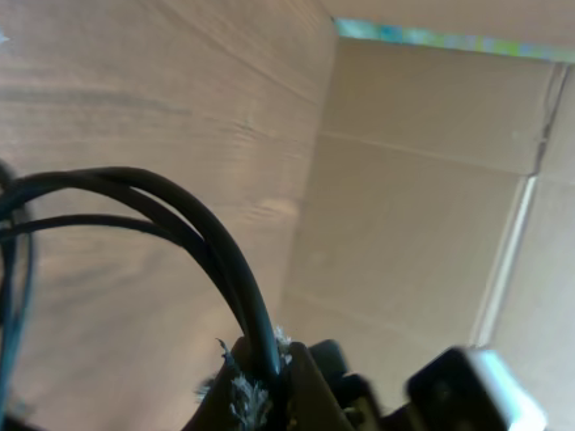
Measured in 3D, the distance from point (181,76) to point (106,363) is 33 centimetres.
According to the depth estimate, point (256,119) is 65 centimetres from the camera.
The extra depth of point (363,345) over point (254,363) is 88 centimetres.
